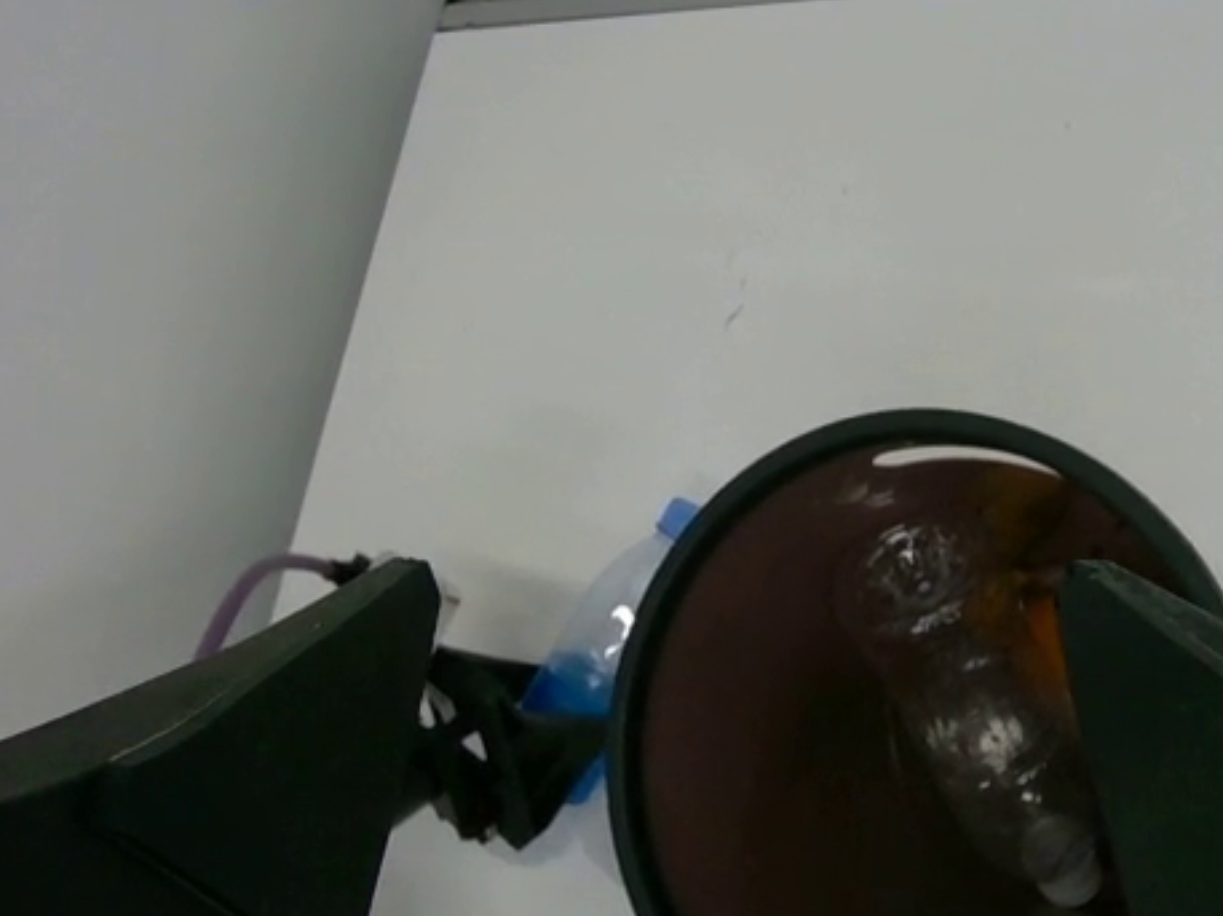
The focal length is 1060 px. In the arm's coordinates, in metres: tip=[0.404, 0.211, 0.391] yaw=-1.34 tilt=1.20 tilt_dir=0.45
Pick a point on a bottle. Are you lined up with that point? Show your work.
Bottle: pixel (932, 606)
Going straight down, the gripper lands at: (1177, 689)
Gap right in the image: about -0.060 m
Gap up in the image: about 0.026 m
Image right, in the arm's axes = (cos(yaw), sin(yaw)) = (cos(-1.34), sin(-1.34)) = (0.229, -0.973)
Image up, in the arm's axes = (-sin(yaw), cos(yaw)) = (0.973, 0.229)
Move = gap right * image right + gap up * image up = -0.060 * (0.229, -0.973) + 0.026 * (0.973, 0.229) = (0.012, 0.064) m
Goal = tip + move = (0.404, 0.211) + (0.012, 0.064) = (0.416, 0.275) m
Distance to move = sqrt(0.012^2 + 0.064^2) = 0.065 m
Lined up (within 0.02 m)? 0.065 >= 0.02, so no
